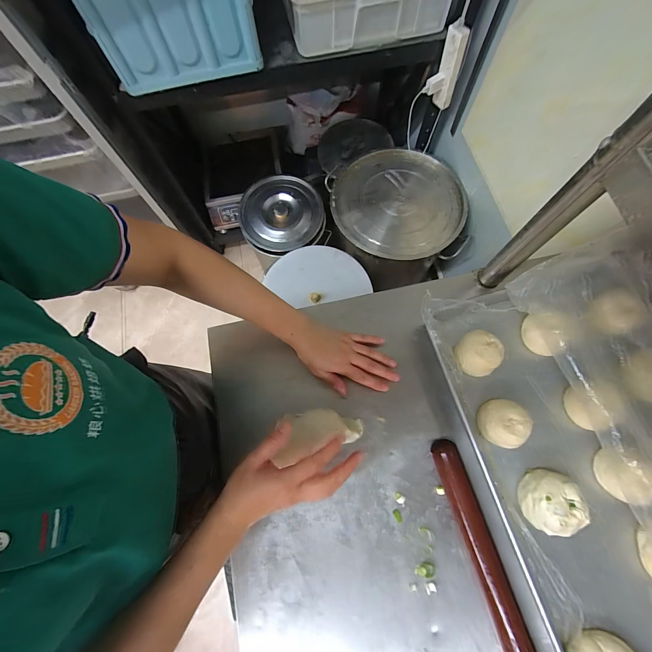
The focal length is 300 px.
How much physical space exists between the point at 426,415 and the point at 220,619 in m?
1.20

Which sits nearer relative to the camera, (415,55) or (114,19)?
(114,19)

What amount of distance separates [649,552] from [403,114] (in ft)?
4.85

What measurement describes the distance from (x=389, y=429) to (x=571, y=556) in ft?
0.96

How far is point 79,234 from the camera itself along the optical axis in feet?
0.81

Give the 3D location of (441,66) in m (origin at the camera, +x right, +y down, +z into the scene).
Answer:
(0.327, -0.731, 0.853)

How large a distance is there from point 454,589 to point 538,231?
0.50 meters

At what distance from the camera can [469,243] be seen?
111.0cm

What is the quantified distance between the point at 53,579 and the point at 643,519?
65.0 cm

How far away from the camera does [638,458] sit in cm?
38.5

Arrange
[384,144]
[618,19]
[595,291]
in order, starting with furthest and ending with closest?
[384,144] → [618,19] → [595,291]

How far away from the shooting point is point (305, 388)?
52.2 cm

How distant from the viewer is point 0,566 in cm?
15.2

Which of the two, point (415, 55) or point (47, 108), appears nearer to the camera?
point (47, 108)

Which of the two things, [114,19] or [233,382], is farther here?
[114,19]

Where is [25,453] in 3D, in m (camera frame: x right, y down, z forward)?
(-0.170, 0.072, 0.171)

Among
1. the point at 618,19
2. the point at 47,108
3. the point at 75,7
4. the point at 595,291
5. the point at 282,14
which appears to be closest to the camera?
the point at 595,291

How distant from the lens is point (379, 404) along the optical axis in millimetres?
493

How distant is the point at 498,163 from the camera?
871 mm

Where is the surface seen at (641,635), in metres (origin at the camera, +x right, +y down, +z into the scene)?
(0.419, 0.411, 0.401)

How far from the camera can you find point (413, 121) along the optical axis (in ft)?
3.62

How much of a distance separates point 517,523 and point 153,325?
1536 millimetres

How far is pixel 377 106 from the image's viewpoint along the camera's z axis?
1.27 m
